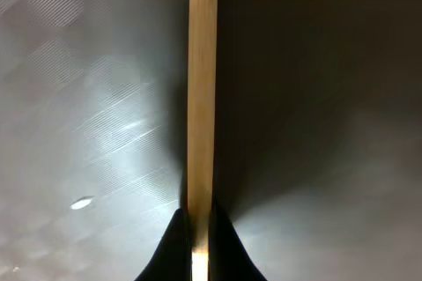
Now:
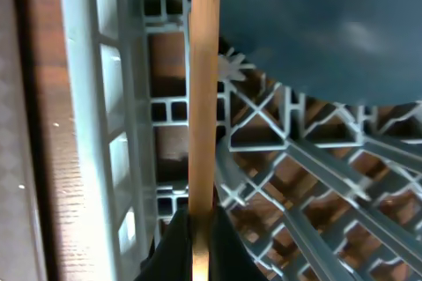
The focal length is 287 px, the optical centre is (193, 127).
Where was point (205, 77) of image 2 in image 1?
moved
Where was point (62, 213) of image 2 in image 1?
out of view
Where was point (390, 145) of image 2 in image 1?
out of view
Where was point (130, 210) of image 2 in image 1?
out of view
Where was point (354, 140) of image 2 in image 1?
out of view
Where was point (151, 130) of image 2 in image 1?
out of view
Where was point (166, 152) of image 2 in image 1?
out of view
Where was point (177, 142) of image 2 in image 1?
out of view
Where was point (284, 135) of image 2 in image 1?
out of view
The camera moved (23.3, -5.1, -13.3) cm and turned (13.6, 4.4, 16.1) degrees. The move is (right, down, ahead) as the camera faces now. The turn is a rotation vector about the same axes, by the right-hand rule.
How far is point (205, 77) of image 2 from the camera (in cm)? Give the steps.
In image 1: it moved, so can't triangulate
Estimated depth ≈ 7.7 cm
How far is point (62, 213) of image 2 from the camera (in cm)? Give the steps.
In image 1: out of view, so can't triangulate
Estimated depth ≈ 21.9 cm
